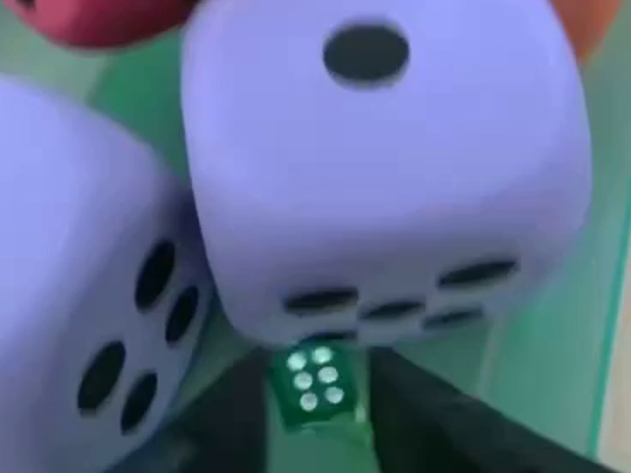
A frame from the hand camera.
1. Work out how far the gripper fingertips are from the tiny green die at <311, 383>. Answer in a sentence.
The separation between the fingertips and the tiny green die at <311, 383> measures 0.006 meters.
